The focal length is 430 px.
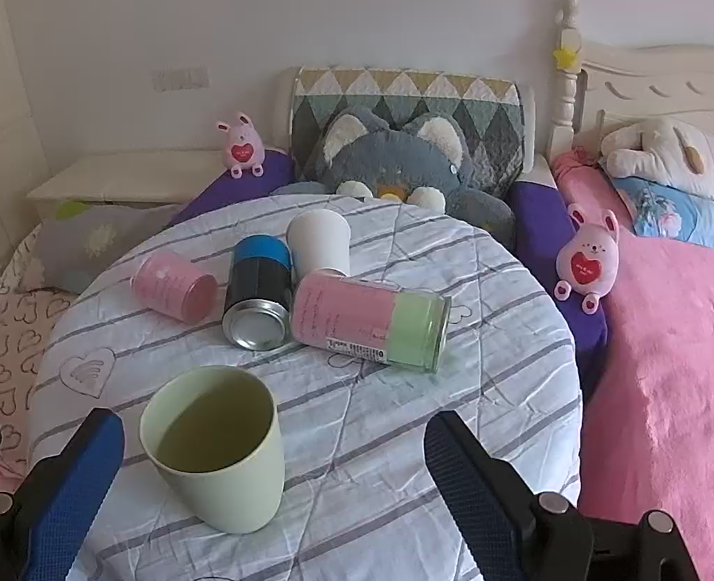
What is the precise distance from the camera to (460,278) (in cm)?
48.3

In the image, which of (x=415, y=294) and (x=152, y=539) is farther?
(x=415, y=294)

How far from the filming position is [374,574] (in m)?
0.231

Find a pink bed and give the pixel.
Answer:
(700, 381)

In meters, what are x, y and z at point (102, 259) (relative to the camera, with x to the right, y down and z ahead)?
(-0.722, -0.094, 1.081)

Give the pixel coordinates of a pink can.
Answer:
[175, 294]

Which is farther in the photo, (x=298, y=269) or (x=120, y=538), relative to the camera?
(x=298, y=269)

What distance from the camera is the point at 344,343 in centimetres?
36.3

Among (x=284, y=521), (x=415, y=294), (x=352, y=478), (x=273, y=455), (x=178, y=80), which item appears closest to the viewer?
(x=273, y=455)

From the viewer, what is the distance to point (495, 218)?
37.47 inches

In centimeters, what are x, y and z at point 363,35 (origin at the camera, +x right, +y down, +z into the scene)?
(5.4, -77.9, 116.8)

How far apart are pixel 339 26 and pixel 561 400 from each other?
1238 mm

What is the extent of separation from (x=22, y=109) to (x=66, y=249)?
1.093 m

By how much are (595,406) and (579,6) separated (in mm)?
1066

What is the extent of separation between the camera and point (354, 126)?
106.9 centimetres

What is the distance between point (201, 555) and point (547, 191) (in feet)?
3.465

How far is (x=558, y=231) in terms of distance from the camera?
0.849 meters

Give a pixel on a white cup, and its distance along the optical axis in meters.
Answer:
(318, 240), 0.437 meters

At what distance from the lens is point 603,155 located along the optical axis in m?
1.066

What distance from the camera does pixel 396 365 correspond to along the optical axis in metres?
0.369
